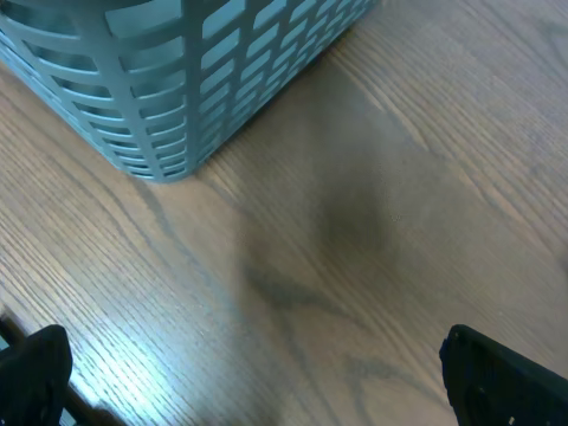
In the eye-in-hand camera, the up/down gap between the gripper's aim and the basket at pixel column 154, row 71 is 55 mm up.
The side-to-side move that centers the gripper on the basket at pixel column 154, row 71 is 41 mm to the left.
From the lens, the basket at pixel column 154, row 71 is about 158 mm away.
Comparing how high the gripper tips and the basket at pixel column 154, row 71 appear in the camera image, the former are lower.
